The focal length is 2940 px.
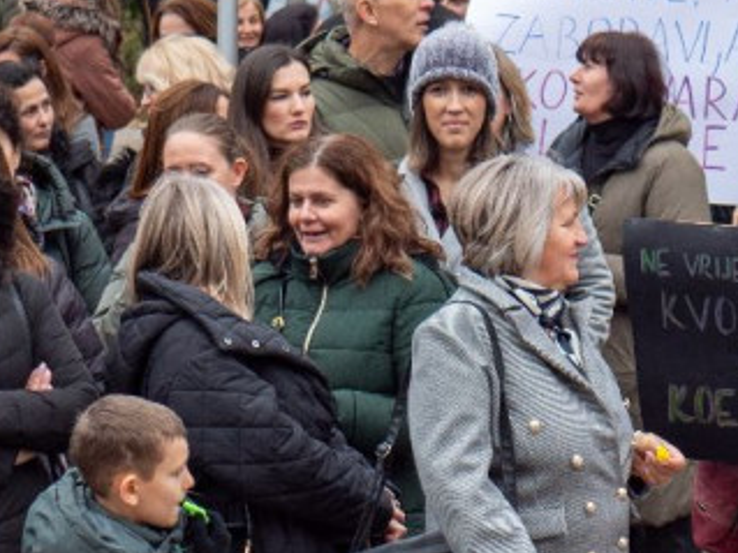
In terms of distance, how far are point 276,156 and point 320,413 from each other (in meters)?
1.62

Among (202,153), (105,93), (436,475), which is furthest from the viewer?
(105,93)

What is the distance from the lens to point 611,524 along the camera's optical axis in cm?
576

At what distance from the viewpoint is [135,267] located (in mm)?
6243

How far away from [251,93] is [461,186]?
5.74 feet

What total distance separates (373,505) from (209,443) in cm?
36

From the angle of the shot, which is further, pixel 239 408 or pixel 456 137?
pixel 456 137

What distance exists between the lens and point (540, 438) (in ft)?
18.6

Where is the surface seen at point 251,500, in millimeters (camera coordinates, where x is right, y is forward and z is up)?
(-238, 5942, -453)

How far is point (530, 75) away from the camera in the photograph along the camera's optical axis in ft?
30.1

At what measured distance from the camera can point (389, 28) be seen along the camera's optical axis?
8.23m

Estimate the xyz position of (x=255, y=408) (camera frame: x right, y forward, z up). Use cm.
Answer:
(-23, 590, -26)

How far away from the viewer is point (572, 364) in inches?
225

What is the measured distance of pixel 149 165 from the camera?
24.7 ft

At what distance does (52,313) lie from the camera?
625cm

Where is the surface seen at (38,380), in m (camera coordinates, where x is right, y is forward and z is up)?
(-0.68, 6.13, -0.22)

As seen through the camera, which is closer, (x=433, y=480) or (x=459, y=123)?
(x=433, y=480)

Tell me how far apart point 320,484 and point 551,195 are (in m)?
0.75

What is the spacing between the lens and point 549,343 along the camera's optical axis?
5702 mm

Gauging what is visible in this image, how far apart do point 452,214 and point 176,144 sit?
4.40ft

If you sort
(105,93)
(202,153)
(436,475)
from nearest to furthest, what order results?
1. (436,475)
2. (202,153)
3. (105,93)

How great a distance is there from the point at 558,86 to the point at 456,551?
12.5ft

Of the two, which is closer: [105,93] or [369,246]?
[369,246]
